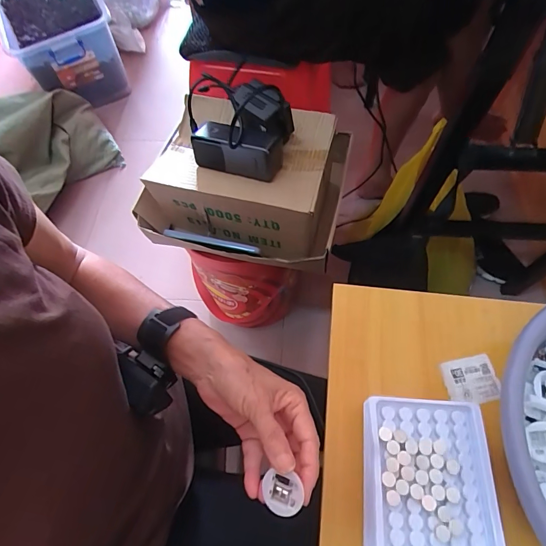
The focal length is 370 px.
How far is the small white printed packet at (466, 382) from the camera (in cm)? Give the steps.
Edge pixels: (444, 386), (496, 374)
True size ≈ 5.8 cm
Size in the image = √((496 - 444)² + (386 - 374)²) = 53 px
Depth = focal length × true size / size in the image = 370 × 5.8 / 53 = 40.5 cm
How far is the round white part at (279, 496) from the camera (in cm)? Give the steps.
Edge pixels: (282, 473), (282, 517)
True size ≈ 3.3 cm
Size in the image = 517 - 473 = 44 px
Depth = focal length × true size / size in the image = 370 × 3.3 / 44 = 27.8 cm
